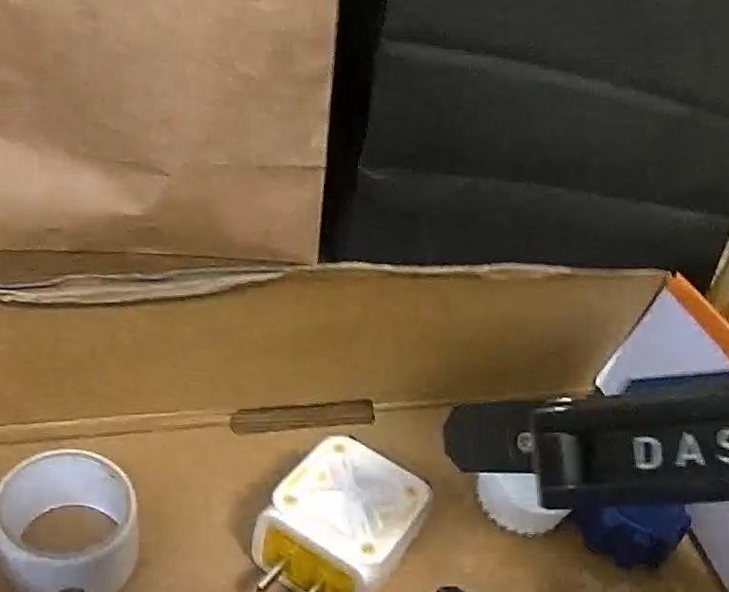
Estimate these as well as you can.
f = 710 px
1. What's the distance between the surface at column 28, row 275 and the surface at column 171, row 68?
~12.2 cm
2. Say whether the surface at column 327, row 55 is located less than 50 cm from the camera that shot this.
yes
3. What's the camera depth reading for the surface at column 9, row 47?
~29.9 cm
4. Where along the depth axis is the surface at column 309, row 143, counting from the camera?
~34.5 cm
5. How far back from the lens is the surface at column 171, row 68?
~31.3 cm
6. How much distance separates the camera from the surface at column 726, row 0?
~32.2 cm
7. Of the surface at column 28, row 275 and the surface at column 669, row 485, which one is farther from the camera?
the surface at column 28, row 275
